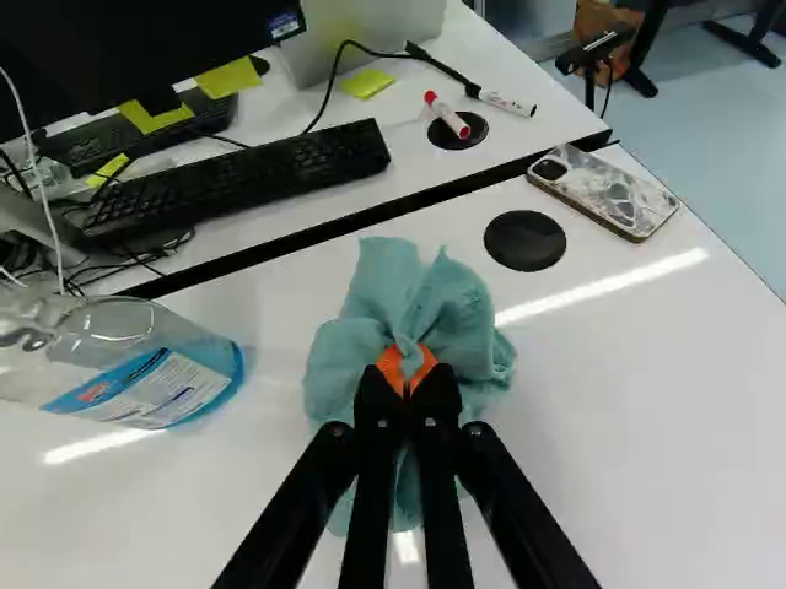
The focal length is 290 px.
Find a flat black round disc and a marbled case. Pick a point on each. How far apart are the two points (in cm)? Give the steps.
Flat black round disc: at (525, 241), depth: about 33.8 cm
Marbled case: at (614, 198), depth: about 34.0 cm
Gap across the image: about 11.9 cm
Depth gap = 34.0 - 33.8 = 0.2 cm
Straight-line distance = sqrt(gap across the image^2 + depth gap^2) = sqrt(11.9^2 + 0.2^2) = 11.9 cm
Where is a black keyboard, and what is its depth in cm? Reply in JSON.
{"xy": [247, 178], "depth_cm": 40.6}
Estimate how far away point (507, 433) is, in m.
0.250
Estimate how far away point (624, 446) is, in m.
0.236
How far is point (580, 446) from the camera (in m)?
0.240
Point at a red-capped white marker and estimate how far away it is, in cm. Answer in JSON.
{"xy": [448, 113], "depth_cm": 43.0}
